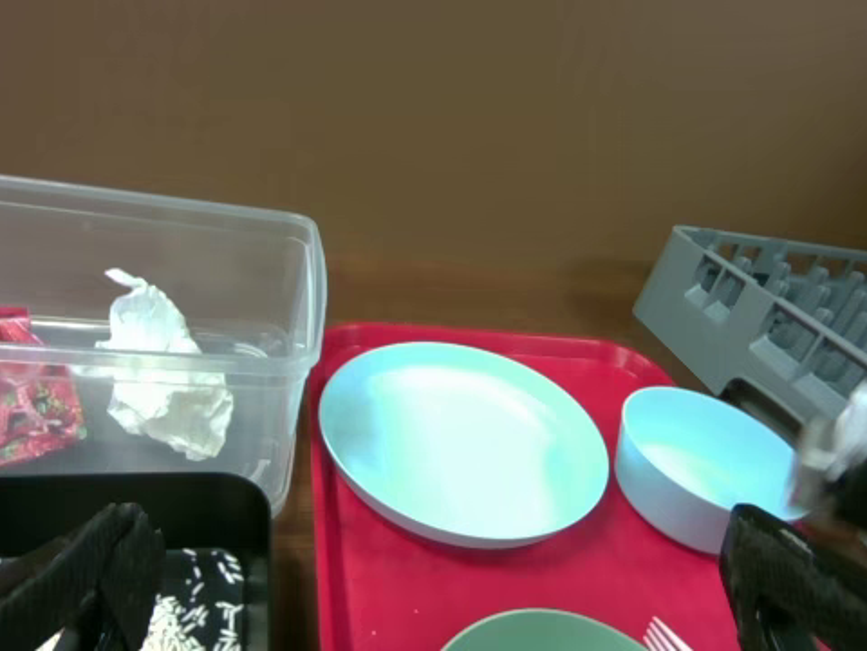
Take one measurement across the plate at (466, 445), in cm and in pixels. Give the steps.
Real size ≈ 18.1 cm
Edge pixels: (322, 399), (602, 492)
Apparent size = √((602 − 322)² + (492 − 399)²) = 295 px
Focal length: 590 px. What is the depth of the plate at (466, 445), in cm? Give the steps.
Depth = focal length × real size / apparent size = 590 × 18.1 / 295 = 36.2 cm
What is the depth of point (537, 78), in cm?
57.2
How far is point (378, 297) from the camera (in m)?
0.549
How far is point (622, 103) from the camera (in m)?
0.603
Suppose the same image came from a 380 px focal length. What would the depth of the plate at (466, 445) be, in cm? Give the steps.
Depth = focal length × real size / apparent size = 380 × 18.1 / 295 = 23.3 cm
